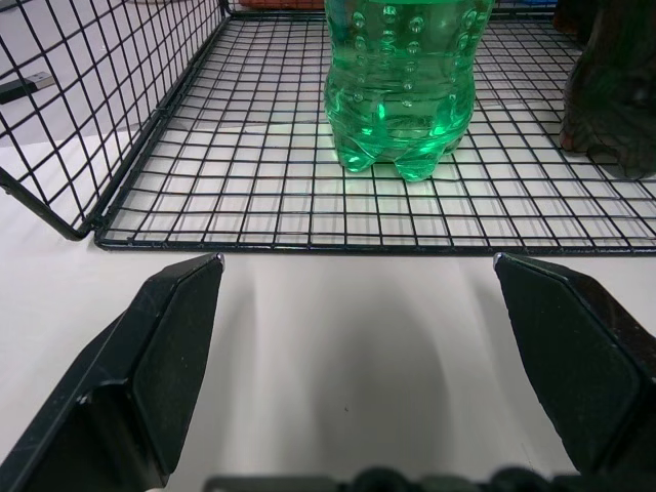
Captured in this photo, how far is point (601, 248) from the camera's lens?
147 millimetres

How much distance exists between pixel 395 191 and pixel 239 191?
2.73 inches

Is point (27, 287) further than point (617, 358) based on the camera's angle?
Yes

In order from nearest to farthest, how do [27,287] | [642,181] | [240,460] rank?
[240,460] → [27,287] → [642,181]

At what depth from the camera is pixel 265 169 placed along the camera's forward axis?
19.2cm

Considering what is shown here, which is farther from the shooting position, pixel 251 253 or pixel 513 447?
pixel 251 253

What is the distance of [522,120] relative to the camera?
22.2 centimetres

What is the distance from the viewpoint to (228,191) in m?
0.18

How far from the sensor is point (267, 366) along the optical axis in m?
0.12

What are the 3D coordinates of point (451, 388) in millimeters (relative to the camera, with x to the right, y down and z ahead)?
(35, 40, 115)

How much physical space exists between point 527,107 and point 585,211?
0.307 feet

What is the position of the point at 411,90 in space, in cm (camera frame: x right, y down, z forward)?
(3.0, -5.7, 14.5)

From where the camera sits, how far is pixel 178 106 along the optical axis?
0.23 m

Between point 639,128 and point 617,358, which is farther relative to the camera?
point 639,128

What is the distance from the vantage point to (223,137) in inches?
8.33

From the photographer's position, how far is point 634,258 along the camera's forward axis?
0.15m

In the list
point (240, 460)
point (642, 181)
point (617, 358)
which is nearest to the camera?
point (617, 358)

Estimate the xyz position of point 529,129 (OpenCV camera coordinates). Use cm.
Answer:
(10.8, -6.3, 21.4)

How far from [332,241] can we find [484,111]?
5.34 inches

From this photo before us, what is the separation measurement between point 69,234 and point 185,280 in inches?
3.94

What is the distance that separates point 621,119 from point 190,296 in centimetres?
17.5

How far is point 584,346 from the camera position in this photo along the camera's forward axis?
0.07m

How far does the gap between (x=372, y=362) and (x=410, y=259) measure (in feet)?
0.15
